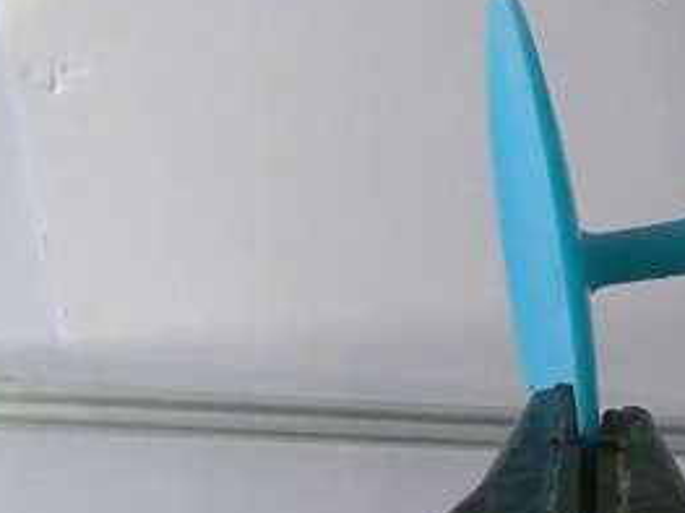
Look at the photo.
Is pixel x=363, y=298 nearer to the point the photo was taken from than pixel x=662, y=42? Yes or no?
no
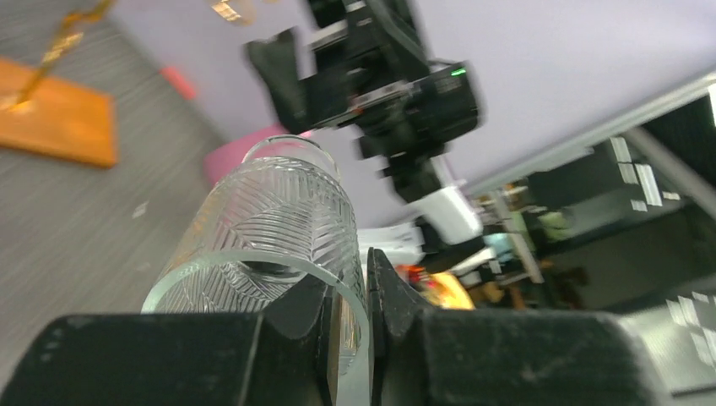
Is pixel x=402, y=99 nearer to the point the photo was taken from than pixel x=123, y=18? Yes or no?
yes
